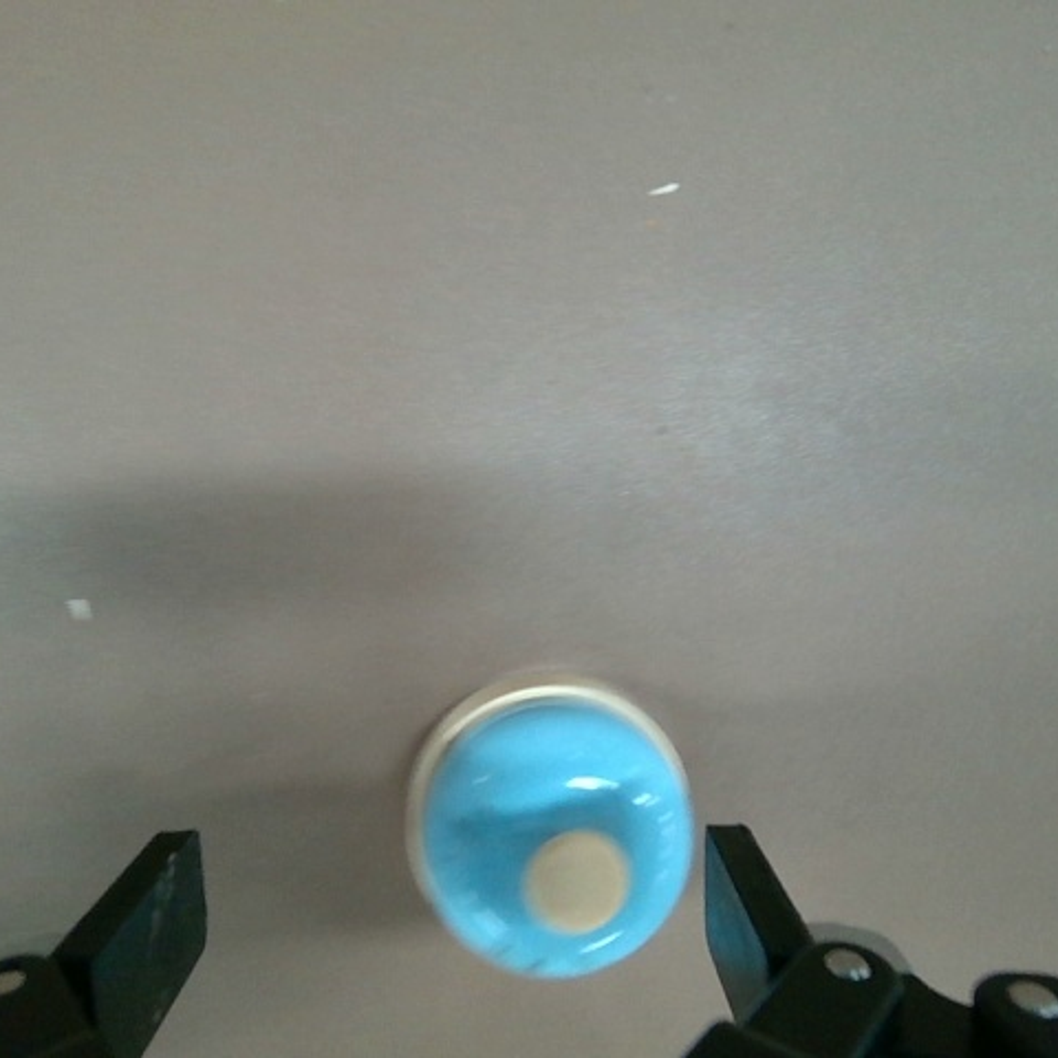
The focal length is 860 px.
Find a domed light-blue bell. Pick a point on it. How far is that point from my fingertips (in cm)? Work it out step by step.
Where the fingertips would meet: at (453, 843), depth ≈ 16.4 cm
Domed light-blue bell: at (545, 799), depth ≈ 16.9 cm
Forward = object depth - fingertip depth = 16.9 - 16.4 = 0.5 cm
Right of the fingertips ≈ 1.8 cm
Down from the fingertips ≈ -0.7 cm
Distance = √(forward² + right² + down²) = √(0.5² + 1.8² + (-0.7)²) = 2.0 cm
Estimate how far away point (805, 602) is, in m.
0.205
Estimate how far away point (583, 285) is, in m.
0.197
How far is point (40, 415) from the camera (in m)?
0.193
